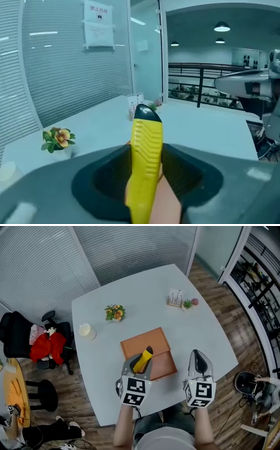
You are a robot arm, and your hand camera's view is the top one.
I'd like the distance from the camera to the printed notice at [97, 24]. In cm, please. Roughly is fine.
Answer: It's 69 cm away.
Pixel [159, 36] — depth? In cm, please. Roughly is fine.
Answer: Estimated at 154 cm.
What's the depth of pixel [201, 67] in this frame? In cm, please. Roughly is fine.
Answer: I'd estimate 158 cm.
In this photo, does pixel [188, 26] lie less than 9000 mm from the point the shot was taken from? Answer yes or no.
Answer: Yes.
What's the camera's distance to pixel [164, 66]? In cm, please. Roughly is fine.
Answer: 180 cm or so.
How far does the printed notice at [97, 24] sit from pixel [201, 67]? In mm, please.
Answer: ~1792 mm
